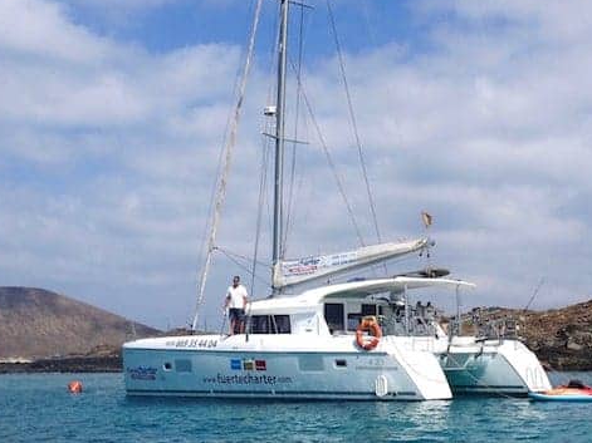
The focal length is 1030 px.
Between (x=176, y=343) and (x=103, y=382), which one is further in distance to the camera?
(x=103, y=382)

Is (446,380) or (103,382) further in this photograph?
(103,382)

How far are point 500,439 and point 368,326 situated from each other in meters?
6.06

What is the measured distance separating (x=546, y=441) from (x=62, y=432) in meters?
10.1

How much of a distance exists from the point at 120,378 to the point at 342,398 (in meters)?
29.1

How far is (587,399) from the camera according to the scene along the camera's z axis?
2527cm

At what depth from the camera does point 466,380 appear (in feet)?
86.9

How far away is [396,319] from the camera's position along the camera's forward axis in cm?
2641

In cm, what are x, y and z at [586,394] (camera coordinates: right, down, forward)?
(728, 436, 2542)

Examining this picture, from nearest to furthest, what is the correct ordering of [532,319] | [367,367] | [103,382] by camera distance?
1. [367,367]
2. [103,382]
3. [532,319]

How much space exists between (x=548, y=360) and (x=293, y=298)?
82.3 feet

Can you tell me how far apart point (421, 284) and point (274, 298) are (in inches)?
148

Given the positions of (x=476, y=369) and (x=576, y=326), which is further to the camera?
(x=576, y=326)

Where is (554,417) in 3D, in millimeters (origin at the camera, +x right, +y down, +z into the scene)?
(5606, 4255, 21998)

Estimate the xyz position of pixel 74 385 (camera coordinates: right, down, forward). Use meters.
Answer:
(-7.75, 5.79, 36.84)

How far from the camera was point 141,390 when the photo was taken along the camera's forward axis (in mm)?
26798

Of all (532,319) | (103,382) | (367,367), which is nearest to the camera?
(367,367)

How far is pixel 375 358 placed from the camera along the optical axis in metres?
23.4

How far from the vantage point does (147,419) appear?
22815 millimetres

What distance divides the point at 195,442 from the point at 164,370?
24.6 feet

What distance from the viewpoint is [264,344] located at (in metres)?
24.4

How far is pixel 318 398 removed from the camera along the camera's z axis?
24.0m

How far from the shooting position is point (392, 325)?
85.9 ft
